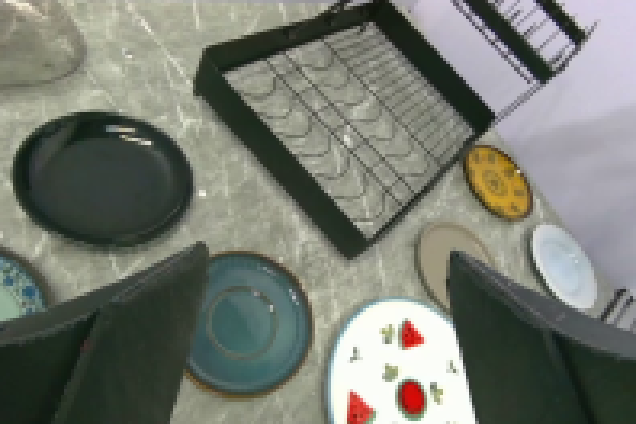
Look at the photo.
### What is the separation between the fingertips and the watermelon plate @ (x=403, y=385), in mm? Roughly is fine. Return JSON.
{"value_mm": 357}

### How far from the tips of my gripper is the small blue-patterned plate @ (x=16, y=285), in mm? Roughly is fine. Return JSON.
{"value_mm": 314}

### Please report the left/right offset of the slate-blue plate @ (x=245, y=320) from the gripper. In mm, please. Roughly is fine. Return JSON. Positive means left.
{"left_mm": 90}

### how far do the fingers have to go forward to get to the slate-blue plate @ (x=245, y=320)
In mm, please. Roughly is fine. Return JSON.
{"value_mm": 93}

